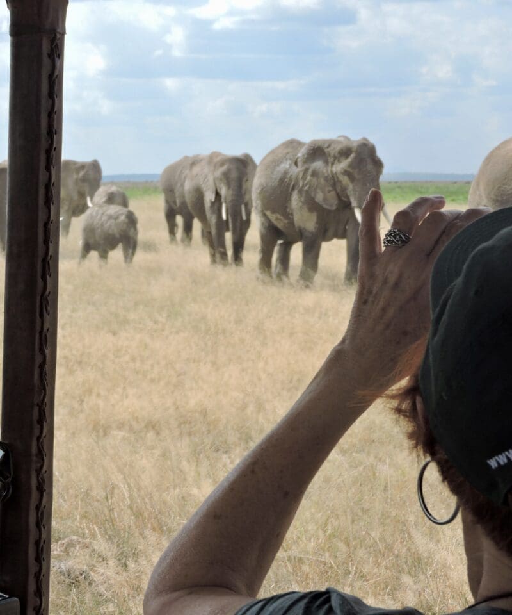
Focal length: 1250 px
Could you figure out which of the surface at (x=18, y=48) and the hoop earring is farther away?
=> The surface at (x=18, y=48).
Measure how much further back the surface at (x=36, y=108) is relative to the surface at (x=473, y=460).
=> 57.7 centimeters.
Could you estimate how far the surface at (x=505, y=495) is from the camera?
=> 71.8 centimeters.
